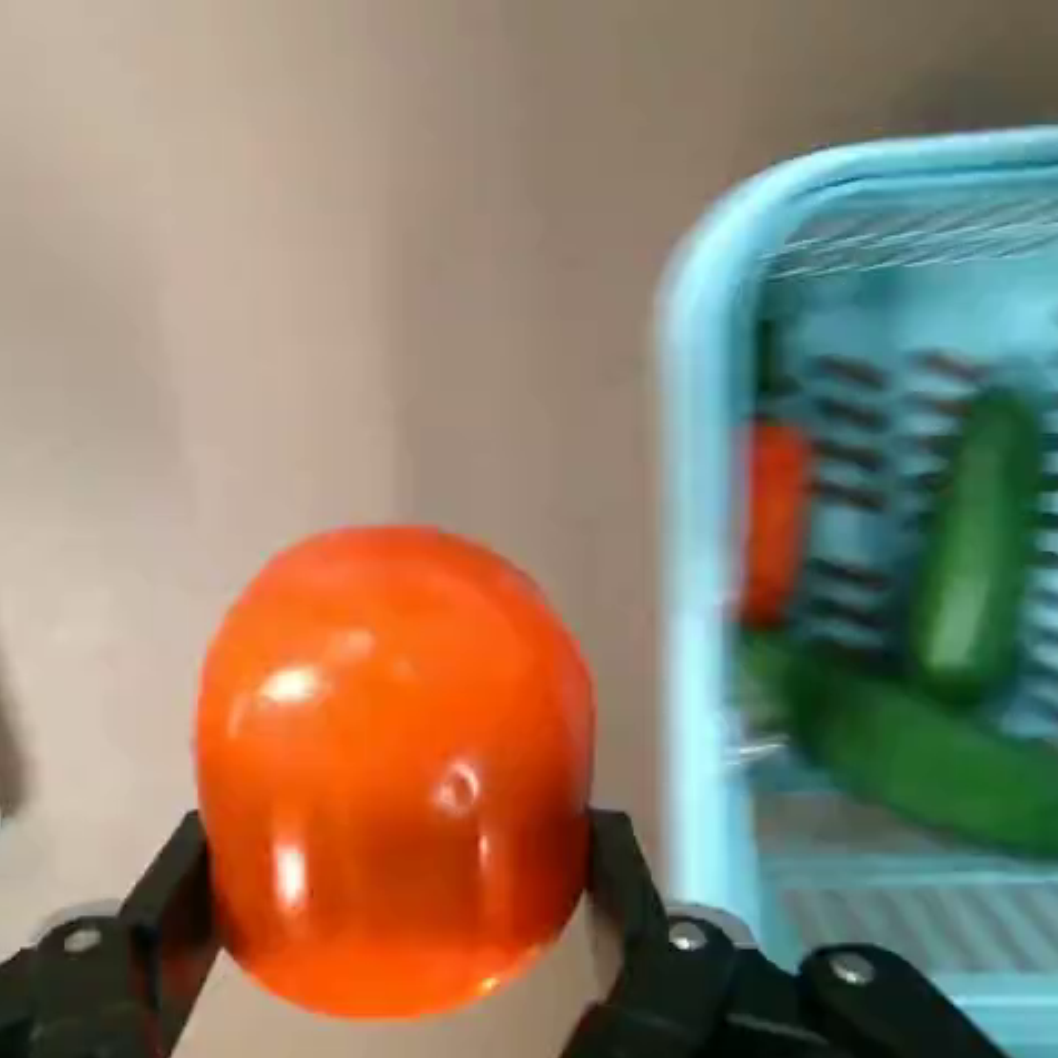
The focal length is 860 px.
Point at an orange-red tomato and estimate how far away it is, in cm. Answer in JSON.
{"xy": [394, 743], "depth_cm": 12.8}
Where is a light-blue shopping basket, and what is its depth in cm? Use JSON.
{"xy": [1036, 212], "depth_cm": 26.4}
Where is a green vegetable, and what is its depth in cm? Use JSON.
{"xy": [967, 601], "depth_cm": 35.1}
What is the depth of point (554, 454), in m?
0.393
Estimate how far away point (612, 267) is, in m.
0.374
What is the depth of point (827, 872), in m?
0.344
